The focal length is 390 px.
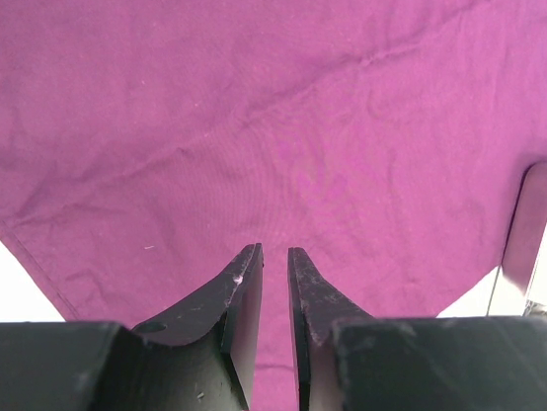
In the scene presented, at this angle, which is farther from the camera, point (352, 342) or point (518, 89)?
point (518, 89)

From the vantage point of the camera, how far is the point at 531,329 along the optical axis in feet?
0.11

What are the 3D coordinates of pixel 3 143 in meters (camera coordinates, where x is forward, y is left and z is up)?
(0.256, 0.175, 0.040)

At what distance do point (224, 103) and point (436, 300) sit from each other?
331 millimetres

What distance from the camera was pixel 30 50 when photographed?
251mm

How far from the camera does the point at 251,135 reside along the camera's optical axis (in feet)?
1.04

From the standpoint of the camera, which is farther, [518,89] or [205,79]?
[518,89]

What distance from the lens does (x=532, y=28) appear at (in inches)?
16.21

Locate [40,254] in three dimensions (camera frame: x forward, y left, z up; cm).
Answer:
(27.8, 16.5, -3.5)

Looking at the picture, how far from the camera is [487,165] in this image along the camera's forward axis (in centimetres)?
42.8

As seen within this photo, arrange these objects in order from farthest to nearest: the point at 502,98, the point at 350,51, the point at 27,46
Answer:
the point at 502,98 > the point at 350,51 > the point at 27,46

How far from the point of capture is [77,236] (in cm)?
28.4

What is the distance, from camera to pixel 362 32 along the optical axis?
336mm

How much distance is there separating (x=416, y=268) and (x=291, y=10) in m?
0.29

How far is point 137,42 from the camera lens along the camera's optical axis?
27.3 cm

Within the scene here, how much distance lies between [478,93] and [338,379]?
0.45m

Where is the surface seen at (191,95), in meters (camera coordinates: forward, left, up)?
(0.293, 0.062, 0.083)

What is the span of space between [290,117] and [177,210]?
0.399 feet

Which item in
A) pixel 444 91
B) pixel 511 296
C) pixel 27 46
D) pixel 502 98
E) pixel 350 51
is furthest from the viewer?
pixel 511 296

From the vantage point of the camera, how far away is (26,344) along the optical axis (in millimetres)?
34

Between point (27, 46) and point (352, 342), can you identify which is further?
point (27, 46)

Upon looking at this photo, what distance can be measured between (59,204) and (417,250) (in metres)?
0.34

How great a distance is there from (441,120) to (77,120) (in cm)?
33.1
